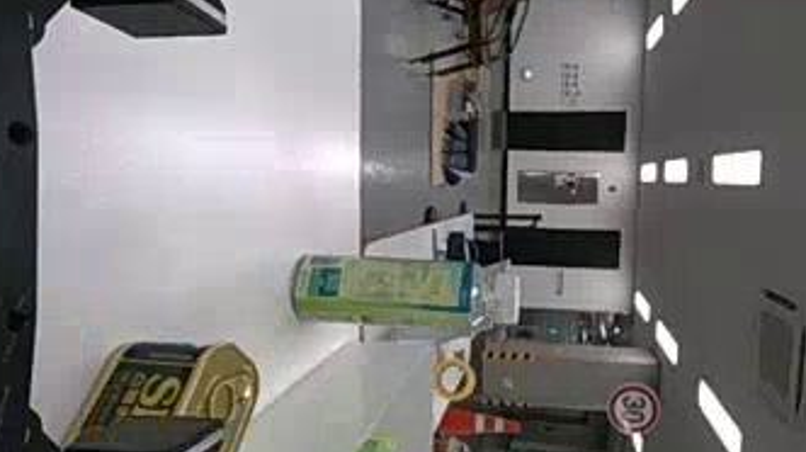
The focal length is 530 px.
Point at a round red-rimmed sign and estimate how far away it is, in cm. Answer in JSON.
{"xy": [634, 404], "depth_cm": 462.1}
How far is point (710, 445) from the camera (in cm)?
534.8
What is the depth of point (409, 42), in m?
3.98
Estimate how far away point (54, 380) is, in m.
0.22
